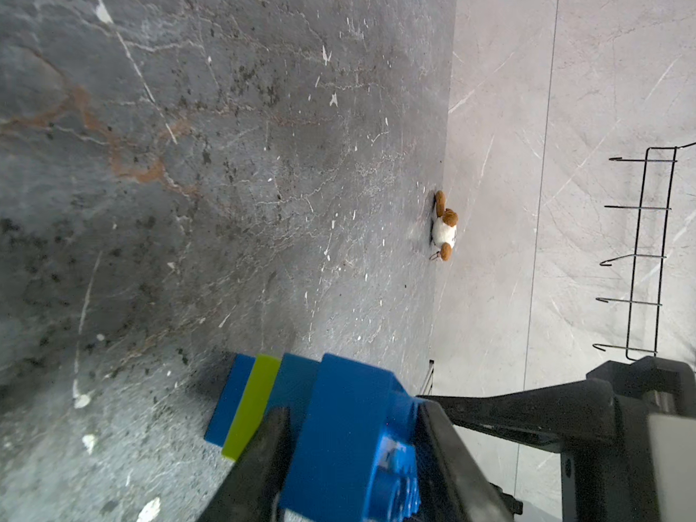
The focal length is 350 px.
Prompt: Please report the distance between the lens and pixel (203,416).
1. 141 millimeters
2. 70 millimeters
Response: 1

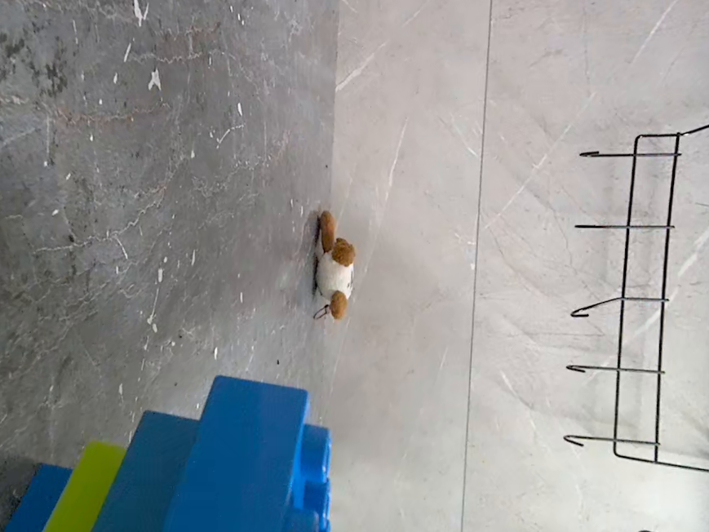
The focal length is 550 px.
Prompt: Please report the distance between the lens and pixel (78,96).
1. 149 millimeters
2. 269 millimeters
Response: 1

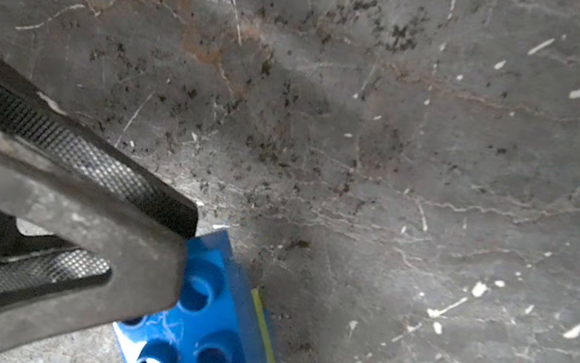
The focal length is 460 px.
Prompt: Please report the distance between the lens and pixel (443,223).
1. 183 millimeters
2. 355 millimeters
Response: 1

